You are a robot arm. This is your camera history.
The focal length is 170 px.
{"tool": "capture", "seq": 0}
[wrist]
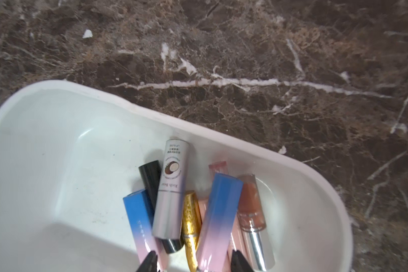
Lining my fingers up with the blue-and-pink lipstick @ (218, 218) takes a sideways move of 0.7 inches right.
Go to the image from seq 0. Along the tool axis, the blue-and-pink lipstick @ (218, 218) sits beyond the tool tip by 1.4 inches.
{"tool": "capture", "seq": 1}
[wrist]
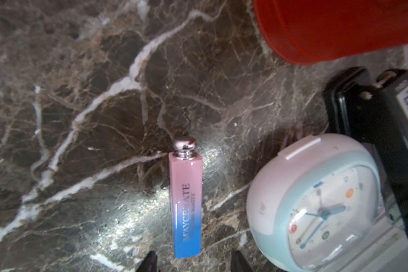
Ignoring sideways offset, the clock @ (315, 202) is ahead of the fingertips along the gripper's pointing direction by 1.4 inches.
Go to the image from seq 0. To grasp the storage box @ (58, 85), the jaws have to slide left.
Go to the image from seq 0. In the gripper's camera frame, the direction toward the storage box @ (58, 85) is up.
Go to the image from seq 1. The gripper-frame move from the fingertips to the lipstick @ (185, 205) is 0.3 inches left, 0.3 inches up and 0.9 inches forward.
